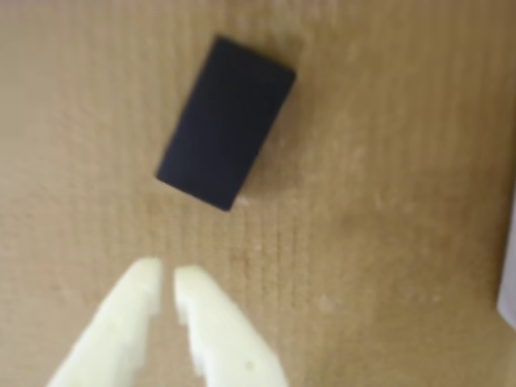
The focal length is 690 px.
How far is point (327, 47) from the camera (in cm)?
15.3
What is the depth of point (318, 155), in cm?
16.5
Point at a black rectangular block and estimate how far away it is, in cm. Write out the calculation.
Location: (221, 168)
Endpoints: (185, 105), (262, 142)
Size in pixels = √((262 - 185)² + (142 - 105)²) = 85 px
Real size ≈ 1.7 cm
Depth = focal length · real size / size in pixels = 690 · 1.7 / 85 = 13.8 cm
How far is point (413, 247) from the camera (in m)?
0.174
